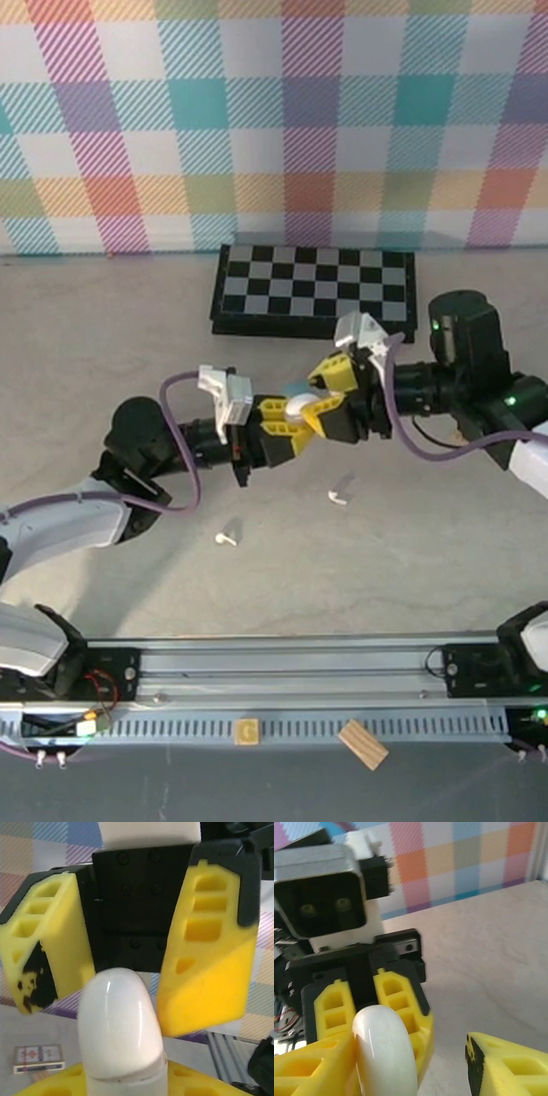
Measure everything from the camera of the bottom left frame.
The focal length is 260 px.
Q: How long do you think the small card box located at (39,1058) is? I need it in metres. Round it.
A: Roughly 0.09 metres.
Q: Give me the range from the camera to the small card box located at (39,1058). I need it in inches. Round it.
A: 19 inches or so.
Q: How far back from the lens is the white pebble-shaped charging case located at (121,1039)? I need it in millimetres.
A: Depth: 57 millimetres.
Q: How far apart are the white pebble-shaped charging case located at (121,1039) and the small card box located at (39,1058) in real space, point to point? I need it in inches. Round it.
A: Close to 18 inches.
